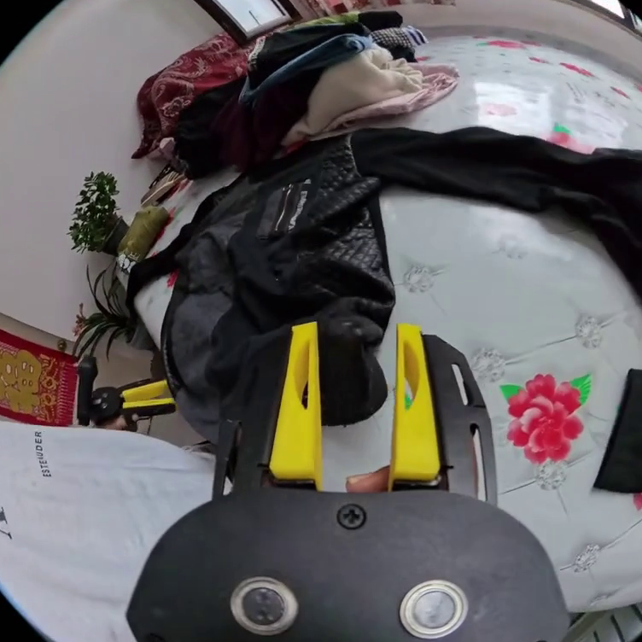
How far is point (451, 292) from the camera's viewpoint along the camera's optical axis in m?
0.27

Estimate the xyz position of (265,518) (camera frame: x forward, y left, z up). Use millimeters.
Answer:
(43, 14, -45)

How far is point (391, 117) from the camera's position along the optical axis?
48.3 cm

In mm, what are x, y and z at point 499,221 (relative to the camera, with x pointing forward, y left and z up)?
(266, -249, 146)

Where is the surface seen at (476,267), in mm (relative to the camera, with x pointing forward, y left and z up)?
(262, -197, 71)

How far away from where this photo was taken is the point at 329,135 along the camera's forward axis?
577mm

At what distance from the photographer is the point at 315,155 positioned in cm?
51.9

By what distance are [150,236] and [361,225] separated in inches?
44.46

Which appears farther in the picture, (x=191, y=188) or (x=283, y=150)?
(x=191, y=188)

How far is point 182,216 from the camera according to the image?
3.028ft

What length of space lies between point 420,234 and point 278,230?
0.846 feet

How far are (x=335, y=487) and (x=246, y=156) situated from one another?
91.8cm

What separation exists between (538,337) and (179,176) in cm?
176.7

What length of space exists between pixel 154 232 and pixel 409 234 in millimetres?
1194

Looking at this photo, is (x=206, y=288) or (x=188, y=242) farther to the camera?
(x=188, y=242)

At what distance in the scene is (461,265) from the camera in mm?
273

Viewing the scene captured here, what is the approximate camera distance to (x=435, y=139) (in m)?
0.34

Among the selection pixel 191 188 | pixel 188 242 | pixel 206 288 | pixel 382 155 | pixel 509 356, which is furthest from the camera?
pixel 191 188

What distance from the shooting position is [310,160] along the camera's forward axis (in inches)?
19.86

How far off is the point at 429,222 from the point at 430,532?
368 mm

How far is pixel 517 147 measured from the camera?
247 millimetres

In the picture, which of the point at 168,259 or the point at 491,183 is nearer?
the point at 491,183

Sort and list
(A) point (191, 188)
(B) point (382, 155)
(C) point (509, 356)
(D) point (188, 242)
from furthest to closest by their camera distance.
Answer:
(A) point (191, 188) > (D) point (188, 242) > (B) point (382, 155) > (C) point (509, 356)
